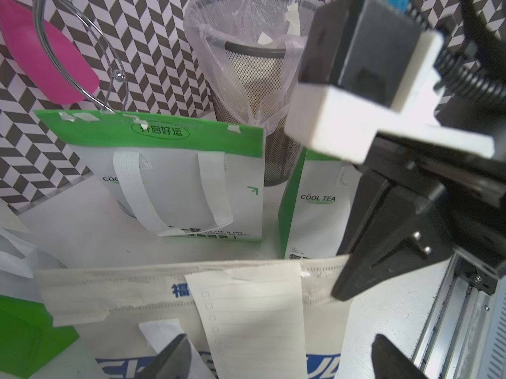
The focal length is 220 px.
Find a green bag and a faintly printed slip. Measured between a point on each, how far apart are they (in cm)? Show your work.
Green bag: pixel (14, 333), depth ≈ 27.9 cm
Faintly printed slip: pixel (249, 301), depth ≈ 15.5 cm
Gap across the image ≈ 31.8 cm
Depth gap = 27.9 - 15.5 = 12.4 cm
Straight-line distance = sqrt(gap across the image^2 + depth gap^2) = sqrt(31.8^2 + 12.4^2) = 34.1 cm
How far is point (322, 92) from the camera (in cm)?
7.5
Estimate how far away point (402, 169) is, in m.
0.126
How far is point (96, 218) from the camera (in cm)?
45.2
